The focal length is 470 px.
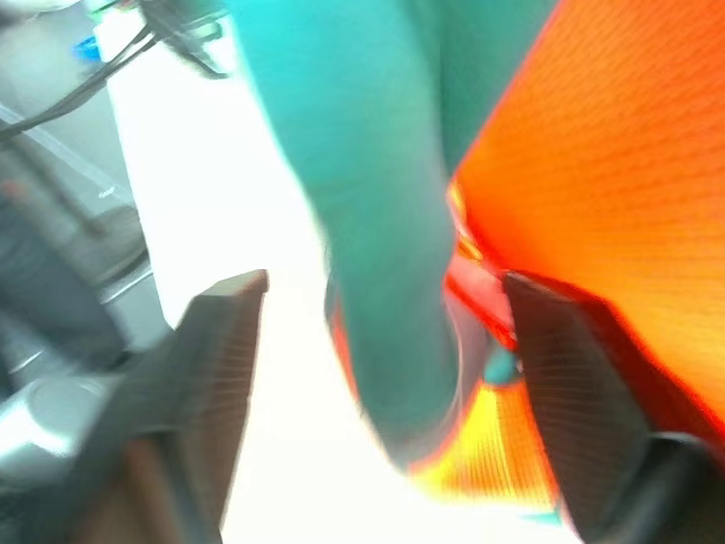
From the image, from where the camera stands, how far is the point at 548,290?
8.6 centimetres

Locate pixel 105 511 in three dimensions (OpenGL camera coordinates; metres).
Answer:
(-0.031, -0.029, -0.056)

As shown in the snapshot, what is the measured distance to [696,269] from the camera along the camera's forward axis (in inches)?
4.48

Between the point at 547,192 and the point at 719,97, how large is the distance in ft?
0.148

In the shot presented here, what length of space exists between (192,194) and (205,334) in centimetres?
32.0

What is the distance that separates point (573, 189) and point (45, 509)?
0.430 feet

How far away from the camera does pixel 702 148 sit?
0.344 ft

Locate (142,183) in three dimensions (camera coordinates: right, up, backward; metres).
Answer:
(-0.187, 0.075, -0.391)

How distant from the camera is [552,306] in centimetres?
8.0

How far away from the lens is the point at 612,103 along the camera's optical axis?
0.369 ft

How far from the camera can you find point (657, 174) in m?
0.113

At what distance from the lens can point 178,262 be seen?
0.318 meters

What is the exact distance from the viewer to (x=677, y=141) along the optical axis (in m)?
0.108

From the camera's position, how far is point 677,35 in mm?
101

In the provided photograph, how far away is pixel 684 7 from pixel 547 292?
2.79 inches

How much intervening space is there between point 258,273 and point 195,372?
0.111 ft

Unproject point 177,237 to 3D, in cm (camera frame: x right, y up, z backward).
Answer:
(-13.5, 2.5, -33.7)

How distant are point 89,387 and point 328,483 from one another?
309 mm
